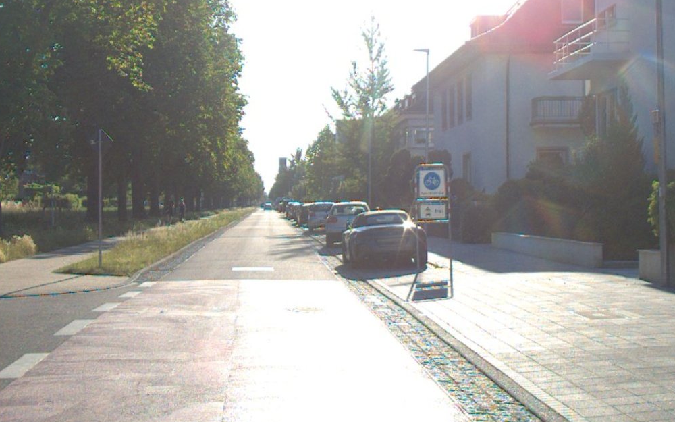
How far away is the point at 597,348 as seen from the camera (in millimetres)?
11183

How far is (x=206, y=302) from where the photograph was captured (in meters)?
16.8

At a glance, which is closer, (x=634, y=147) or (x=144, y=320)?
(x=144, y=320)

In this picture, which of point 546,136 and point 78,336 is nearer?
point 78,336

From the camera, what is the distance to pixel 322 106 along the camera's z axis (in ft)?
244

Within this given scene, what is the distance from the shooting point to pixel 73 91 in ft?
163

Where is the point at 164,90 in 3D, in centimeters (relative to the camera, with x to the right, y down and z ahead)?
(-844, -558, 5282)

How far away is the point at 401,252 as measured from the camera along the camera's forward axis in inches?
1020

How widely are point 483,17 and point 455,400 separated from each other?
155 feet

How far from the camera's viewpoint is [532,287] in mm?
18121

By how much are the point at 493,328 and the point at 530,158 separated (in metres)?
35.6

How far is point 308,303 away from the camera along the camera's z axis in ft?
55.0

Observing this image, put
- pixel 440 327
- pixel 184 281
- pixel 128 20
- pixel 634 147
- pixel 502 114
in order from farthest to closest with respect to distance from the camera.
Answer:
pixel 502 114
pixel 128 20
pixel 634 147
pixel 184 281
pixel 440 327

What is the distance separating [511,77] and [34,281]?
3044cm

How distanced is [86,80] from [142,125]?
11368 millimetres

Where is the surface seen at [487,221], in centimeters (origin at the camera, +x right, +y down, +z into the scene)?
(433, 27, 3167)

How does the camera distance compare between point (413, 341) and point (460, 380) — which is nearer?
point (460, 380)

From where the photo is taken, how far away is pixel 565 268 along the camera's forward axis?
2227 cm

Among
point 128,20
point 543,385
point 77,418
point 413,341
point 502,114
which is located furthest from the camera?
point 502,114

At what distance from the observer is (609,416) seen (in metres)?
7.97

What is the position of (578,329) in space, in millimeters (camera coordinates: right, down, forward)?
(2780, 1295, 12703)

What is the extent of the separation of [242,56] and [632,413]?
2754 inches

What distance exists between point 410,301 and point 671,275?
4207 millimetres
